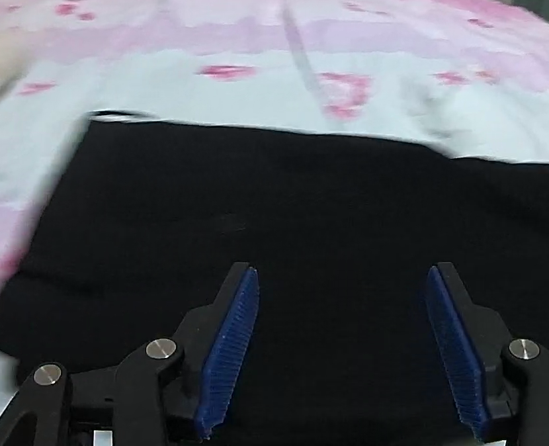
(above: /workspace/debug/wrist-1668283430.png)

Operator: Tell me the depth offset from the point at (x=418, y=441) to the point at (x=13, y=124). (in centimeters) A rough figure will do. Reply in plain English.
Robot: My estimate is 18 cm.
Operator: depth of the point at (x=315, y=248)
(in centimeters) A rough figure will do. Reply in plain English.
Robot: Looks like 25 cm.
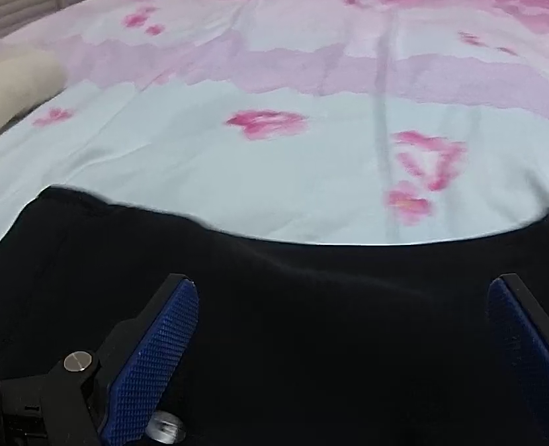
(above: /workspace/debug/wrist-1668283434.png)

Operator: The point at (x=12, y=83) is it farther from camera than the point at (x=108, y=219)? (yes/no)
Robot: Yes.
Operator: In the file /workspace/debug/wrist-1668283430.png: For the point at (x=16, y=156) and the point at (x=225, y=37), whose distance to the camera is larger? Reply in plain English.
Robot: The point at (x=225, y=37) sits farther back.
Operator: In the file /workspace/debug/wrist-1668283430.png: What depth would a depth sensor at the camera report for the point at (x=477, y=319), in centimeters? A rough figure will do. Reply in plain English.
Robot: Close to 9 cm.
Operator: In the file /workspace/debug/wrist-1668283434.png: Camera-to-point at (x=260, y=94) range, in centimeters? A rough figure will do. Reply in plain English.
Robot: Around 39 cm.
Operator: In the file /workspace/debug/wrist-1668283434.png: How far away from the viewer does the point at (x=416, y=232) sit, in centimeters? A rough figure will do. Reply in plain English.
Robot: Roughly 26 cm from the viewpoint.
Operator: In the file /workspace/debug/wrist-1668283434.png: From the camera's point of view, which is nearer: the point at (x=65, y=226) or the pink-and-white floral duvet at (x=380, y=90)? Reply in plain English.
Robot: The point at (x=65, y=226), it seems.
